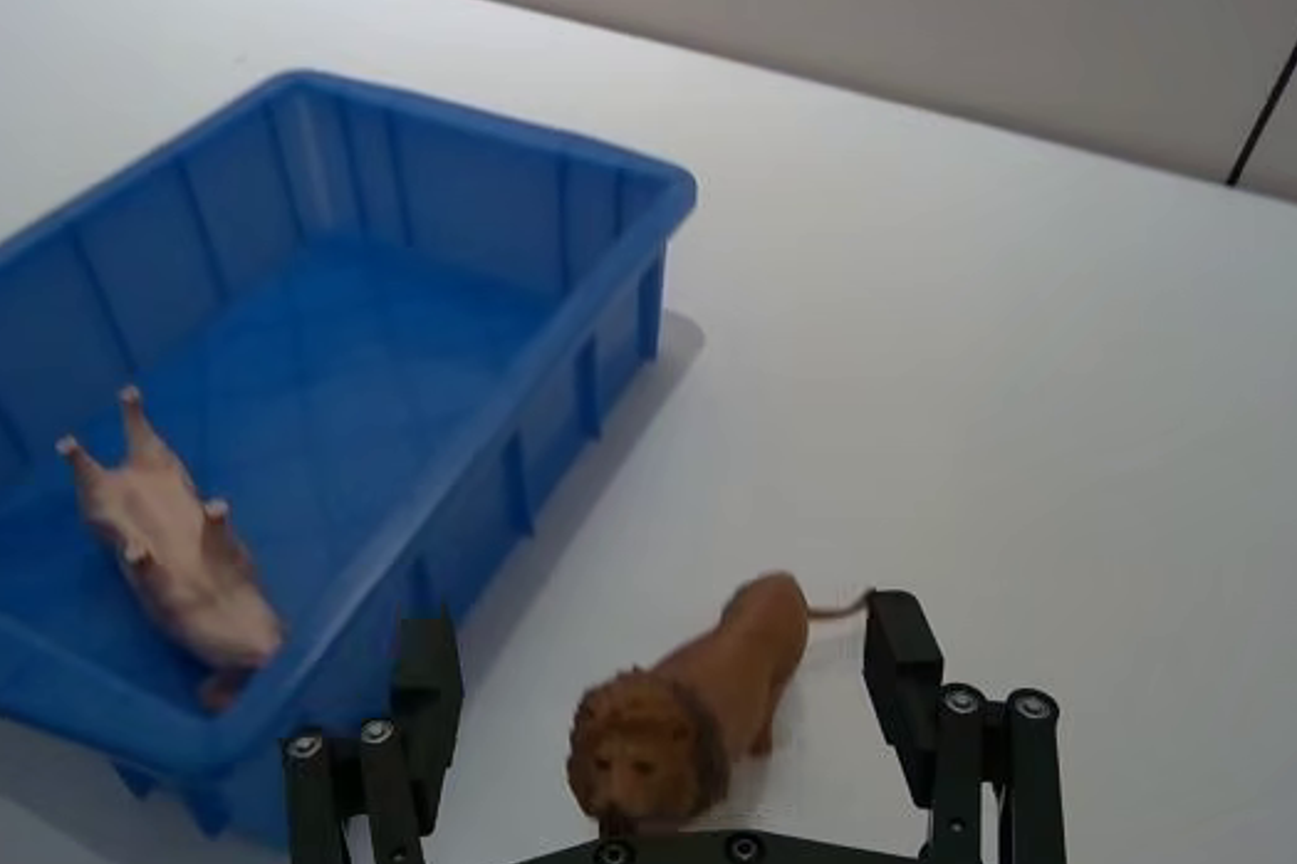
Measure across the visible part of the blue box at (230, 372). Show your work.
Physical size: about 18.0 cm
Edge pixels: (27, 230), (500, 561)
Apparent size = sqrt((500 - 27)^2 + (561 - 230)^2) = 577 px
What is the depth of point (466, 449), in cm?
24.5
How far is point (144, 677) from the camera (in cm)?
27.0
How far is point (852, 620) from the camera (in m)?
0.29
